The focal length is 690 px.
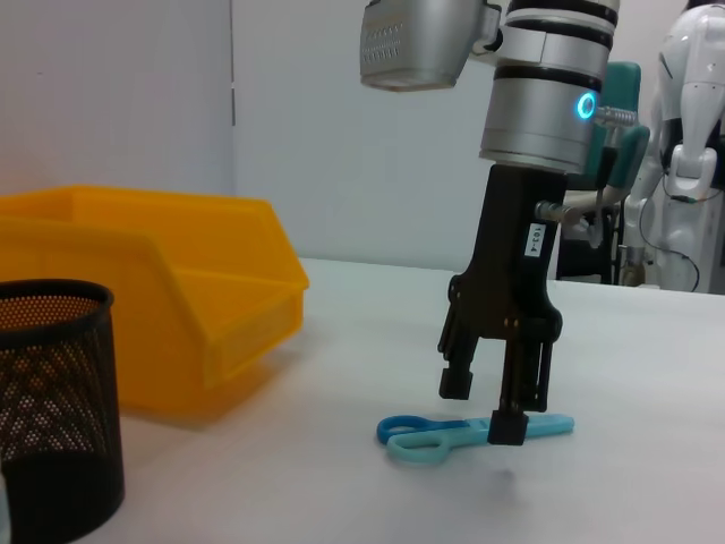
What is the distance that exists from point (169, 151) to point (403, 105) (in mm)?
266

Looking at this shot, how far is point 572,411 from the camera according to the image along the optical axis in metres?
0.446

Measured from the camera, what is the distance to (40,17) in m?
0.535

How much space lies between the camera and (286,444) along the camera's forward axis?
15.67 inches

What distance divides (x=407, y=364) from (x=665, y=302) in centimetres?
32.2

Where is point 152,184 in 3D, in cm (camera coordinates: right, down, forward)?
(-20.3, -9.1, 69.5)

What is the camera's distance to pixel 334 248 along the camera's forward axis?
2.788 ft

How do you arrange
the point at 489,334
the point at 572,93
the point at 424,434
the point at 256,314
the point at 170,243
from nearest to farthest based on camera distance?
the point at 572,93
the point at 489,334
the point at 424,434
the point at 256,314
the point at 170,243

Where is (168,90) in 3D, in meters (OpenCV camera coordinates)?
(-0.191, -0.189, 0.710)

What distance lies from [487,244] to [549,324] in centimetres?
5.0

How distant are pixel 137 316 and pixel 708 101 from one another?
164.5 cm

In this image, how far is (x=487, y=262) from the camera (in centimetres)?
34.7

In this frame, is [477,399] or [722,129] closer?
[477,399]

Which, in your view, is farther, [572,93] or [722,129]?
[722,129]

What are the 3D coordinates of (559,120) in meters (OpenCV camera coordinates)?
(0.092, -0.069, 0.312)

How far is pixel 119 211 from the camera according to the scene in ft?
1.789

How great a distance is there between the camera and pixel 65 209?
0.552 metres

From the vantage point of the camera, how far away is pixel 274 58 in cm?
81.8

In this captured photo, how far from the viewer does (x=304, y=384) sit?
0.479m

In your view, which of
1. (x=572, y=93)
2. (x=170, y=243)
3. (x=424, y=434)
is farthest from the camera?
(x=170, y=243)

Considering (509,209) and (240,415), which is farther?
(240,415)

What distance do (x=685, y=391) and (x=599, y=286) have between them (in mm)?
274

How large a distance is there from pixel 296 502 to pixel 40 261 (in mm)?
218
